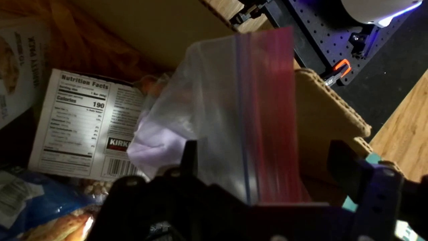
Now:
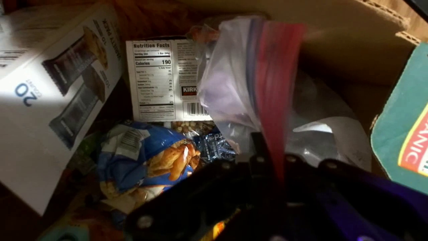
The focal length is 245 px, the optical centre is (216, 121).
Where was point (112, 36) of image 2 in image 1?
[35, 59]
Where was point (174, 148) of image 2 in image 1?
[74, 216]
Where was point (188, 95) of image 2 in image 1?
[114, 149]
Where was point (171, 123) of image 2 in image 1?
[80, 180]
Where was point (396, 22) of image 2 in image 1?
[360, 128]
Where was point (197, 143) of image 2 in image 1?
hidden
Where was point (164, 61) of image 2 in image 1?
[95, 103]
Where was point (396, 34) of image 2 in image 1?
[354, 138]
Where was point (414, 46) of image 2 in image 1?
[367, 153]
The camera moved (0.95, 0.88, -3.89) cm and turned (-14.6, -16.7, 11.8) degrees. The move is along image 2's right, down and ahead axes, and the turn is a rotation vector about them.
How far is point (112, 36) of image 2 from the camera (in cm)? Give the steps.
Match in image 1: (35, 59)
Lens distortion: small
Corrected for the turn = (35, 59) rotated by (14.6, 16.7, -11.8) degrees = (105, 33)
Disparity in x = 105 - 112 = -7 px, too small to triangulate
Depth ≈ 32.5 cm
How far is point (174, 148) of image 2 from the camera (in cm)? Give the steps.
Match in image 1: (74, 216)
Lens distortion: small
Corrected for the turn = (74, 216) rotated by (14.6, 16.7, -11.8) degrees = (176, 159)
Disparity in y = 159 - 148 = 11 px
Pixels from centre = 159 - 121 = 38 px
Depth = (focal length × move down - pixels from centre × move ahead) / disparity = (245 × 0.88 - 38 × (-3.89)) / 11 = (215.6 - (-147.82)) / 11 = 363.42 / 11 = 33.0 cm
